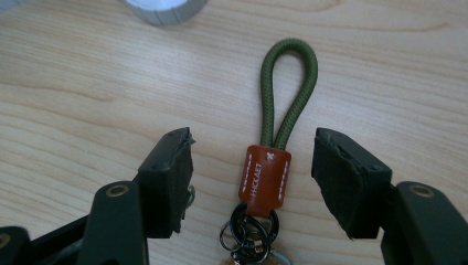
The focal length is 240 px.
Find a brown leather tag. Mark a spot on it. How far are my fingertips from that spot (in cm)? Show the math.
Where the fingertips would meet: at (252, 146), depth: about 11.2 cm
Brown leather tag: at (265, 179), depth: about 13.1 cm
Forward = object depth - fingertip depth = 13.1 - 11.2 = 1.9 cm
Right of the fingertips: about 0.9 cm
Down from the fingertips: about 1.9 cm
Straight-line distance = sqrt(forward^2 + right^2 + down^2) = sqrt(1.9^2 + 0.9^2 + 1.9^2) = 2.8 cm
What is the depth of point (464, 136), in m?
0.141
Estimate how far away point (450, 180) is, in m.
0.141
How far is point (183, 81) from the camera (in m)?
0.146
